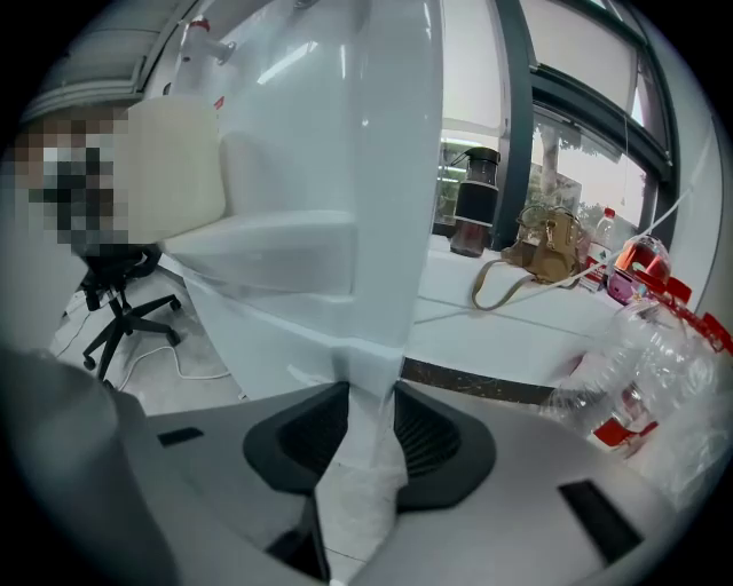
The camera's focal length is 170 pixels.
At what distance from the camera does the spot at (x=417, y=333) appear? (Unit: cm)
About 43.1 centimetres.
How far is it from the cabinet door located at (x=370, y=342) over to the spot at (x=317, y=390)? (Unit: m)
About 0.039 metres.
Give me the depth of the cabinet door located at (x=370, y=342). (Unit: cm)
About 9.7 centimetres.
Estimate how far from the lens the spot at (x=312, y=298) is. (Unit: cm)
About 9.6 centimetres.
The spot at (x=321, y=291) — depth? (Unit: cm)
About 9.4 centimetres.
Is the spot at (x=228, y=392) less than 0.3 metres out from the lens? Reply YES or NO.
NO.
